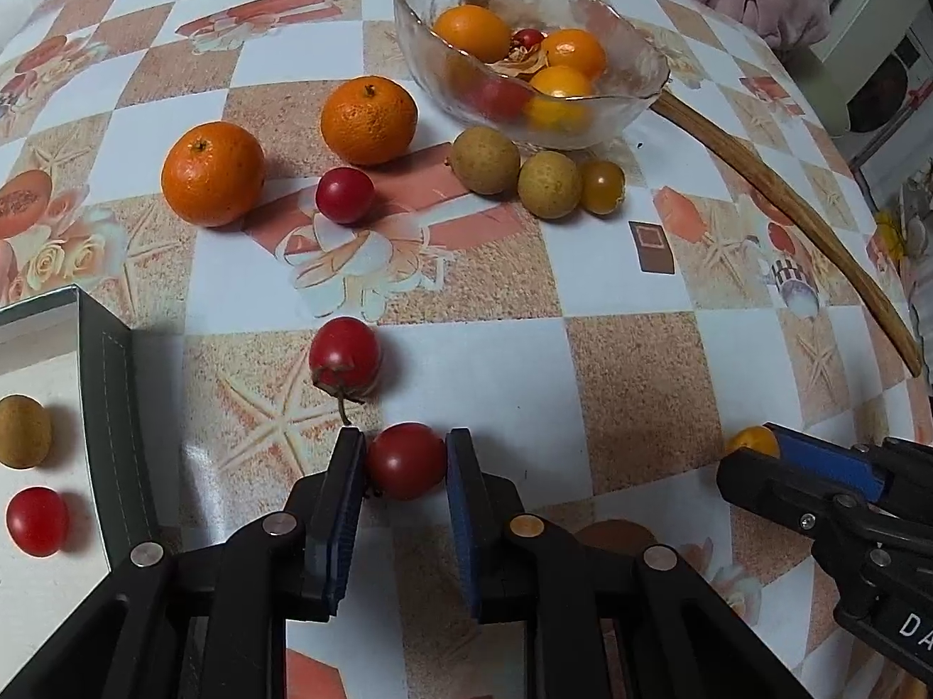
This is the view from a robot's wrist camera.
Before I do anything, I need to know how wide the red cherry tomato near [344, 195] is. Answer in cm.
2.0 cm.

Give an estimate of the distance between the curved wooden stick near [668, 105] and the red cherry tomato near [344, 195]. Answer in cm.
20.2 cm.

